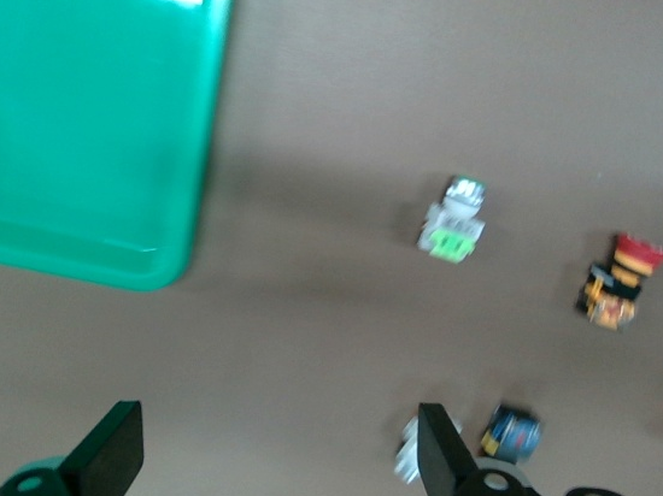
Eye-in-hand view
> With the camera's rightward direction counted as positive, is the sideways correction the gripper needs to line up with the green button near <452, 223> negative or positive?
positive
> Sorting the image centre and the green tray near <68, 111> by x descending, which comes first, the centre or the object?
the centre
